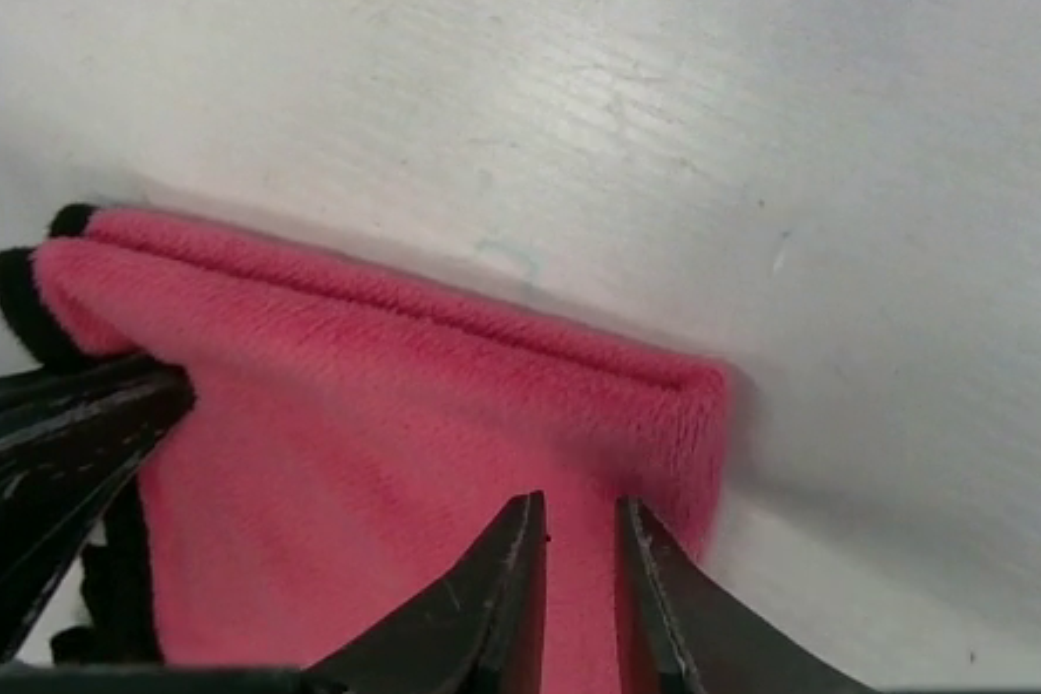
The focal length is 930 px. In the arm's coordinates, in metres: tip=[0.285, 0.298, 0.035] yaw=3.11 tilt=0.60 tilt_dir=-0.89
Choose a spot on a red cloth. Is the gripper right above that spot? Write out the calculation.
Red cloth: pixel (376, 404)
Spot straight below the gripper: (615, 473)
Offset right in the picture ≈ -0.048 m
Offset up in the picture ≈ 0.004 m
Picture right, in the arm's axes = (cos(yaw), sin(yaw)) = (cos(3.11), sin(3.11)) = (-1.000, 0.032)
Picture up, in the arm's axes = (-sin(yaw), cos(yaw)) = (-0.032, -1.000)
Move = offset right * picture right + offset up * picture up = -0.048 * (-1.000, 0.032) + 0.004 * (-0.032, -1.000) = (0.048, -0.006) m
Goal = tip + move = (0.285, 0.298) + (0.048, -0.006) = (0.333, 0.292) m
Distance to move = sqrt(0.048^2 + (-0.006)^2) = 0.048 m
Lined up (within 0.02 m)? 0.048 >= 0.02, so no
